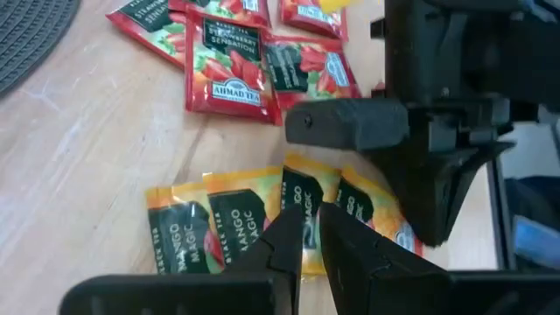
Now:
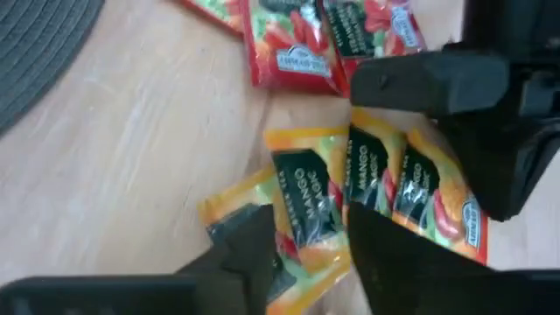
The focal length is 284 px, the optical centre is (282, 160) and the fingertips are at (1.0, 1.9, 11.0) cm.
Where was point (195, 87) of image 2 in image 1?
[136, 108]
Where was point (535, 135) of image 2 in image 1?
[445, 168]
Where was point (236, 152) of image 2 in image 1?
[167, 167]
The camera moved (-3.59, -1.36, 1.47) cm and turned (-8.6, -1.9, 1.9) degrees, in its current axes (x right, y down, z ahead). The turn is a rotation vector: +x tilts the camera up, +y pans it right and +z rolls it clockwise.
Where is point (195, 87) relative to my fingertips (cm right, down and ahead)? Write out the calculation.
Match in image 1: (136, 108)
Lens distortion: small
Without the rotation = (136, 108) rotated by (8.6, 1.9, -1.9) degrees = (140, 69)
Disparity in x = 140 - 195 = -55 px
Pixels from centre = 140 - 282 = -142 px
Depth = (focal length × move right - pixels from centre × move ahead) / disparity = (284 × (-3.59) - (-142) × 1.47) / (-55) = (-1019.56 - (-208.74)) / (-55) = -810.82 / (-55) = 14.7 cm
Right of the camera = (x - centre x) × depth / focal length = (195 - 282) × 14.7 / 284 = -4.5 cm
Down from the camera = (y - centre y) × depth / focal length = (87 - 160) × 14.7 / 284 = -3.8 cm
From the fingertips = (right, down, depth) - fingertips = (-4.5, -3.8, 14.7) - (1.0, 1.9, 11.0) = (-5.5, -5.7, 3.7) cm
Would the fingertips close on that exact spot? no
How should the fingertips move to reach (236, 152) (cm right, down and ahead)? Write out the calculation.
Match in image 1: (167, 167)
Lens distortion: small
Without the rotation = (167, 167) rotated by (8.6, 1.9, -1.9) degrees = (177, 128)
Disparity in x = 177 - 236 = -59 px
Pixels from centre = 177 - 282 = -105 px
Depth = (focal length × move right - pixels from centre × move ahead) / disparity = (284 × (-3.59) - (-105) × 1.47) / (-59) = (-1019.56 - (-154.35)) / (-59) = -865.21 / (-59) = 14.7 cm
Right of the camera = (x - centre x) × depth / focal length = (236 - 282) × 14.7 / 284 = -2.4 cm
Down from the camera = (y - centre y) × depth / focal length = (152 - 160) × 14.7 / 284 = -0.4 cm
From the fingertips = (right, down, depth) - fingertips = (-2.4, -0.4, 14.7) - (1.0, 1.9, 11.0) = (-3.4, -2.3, 3.7) cm
Would the fingertips close on that exact spot? no
